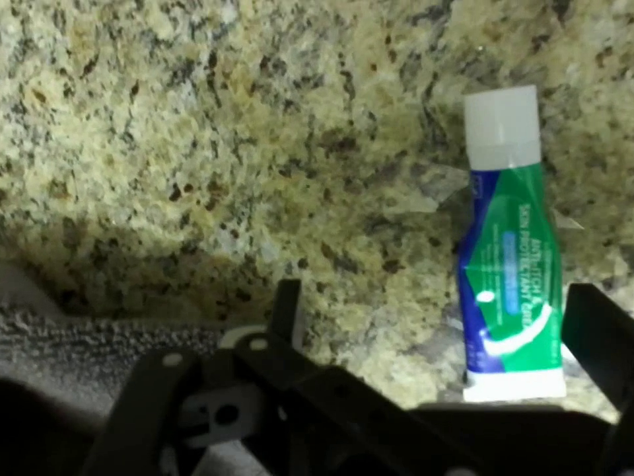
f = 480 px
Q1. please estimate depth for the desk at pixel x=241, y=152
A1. About 20.1 centimetres.

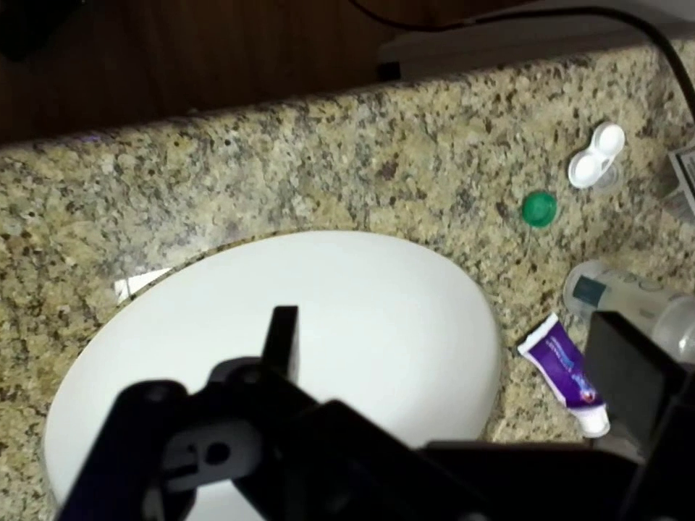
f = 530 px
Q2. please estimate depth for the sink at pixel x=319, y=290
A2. About 43.8 centimetres.

